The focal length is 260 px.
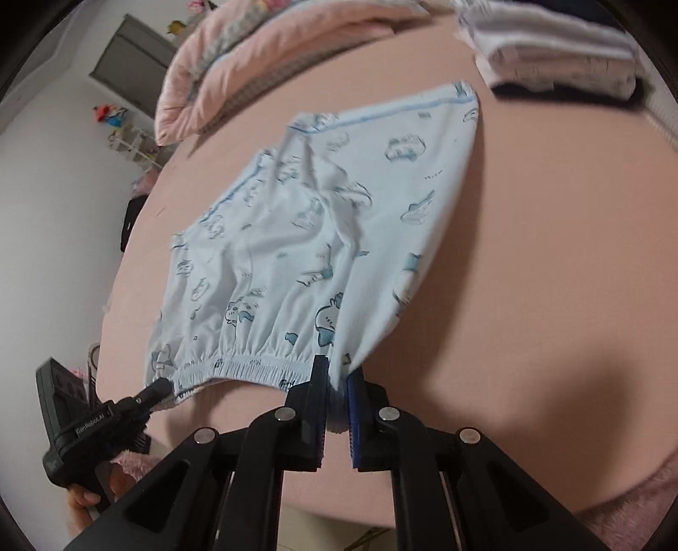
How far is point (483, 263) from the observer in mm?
158

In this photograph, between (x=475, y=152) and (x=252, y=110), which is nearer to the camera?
(x=475, y=152)

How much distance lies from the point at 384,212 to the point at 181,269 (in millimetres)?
327

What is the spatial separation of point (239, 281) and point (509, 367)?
25.0 centimetres

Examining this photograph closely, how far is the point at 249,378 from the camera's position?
0.189 meters

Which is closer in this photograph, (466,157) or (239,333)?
(466,157)

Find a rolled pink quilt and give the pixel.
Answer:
(271, 55)

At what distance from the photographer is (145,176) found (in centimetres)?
171.6

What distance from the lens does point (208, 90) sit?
56.6 centimetres

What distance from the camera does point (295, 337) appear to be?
178mm

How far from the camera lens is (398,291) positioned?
140mm

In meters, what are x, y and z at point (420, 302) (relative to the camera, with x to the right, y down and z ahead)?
(0.057, 0.009, 0.173)

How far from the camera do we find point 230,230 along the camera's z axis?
31.6 centimetres

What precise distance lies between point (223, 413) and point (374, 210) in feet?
0.781

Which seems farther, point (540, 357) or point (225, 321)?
point (225, 321)

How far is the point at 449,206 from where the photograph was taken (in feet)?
0.523

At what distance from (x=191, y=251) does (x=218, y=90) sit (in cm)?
62.0

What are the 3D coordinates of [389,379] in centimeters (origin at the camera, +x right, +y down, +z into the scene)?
(3.4, 6.0, 16.4)
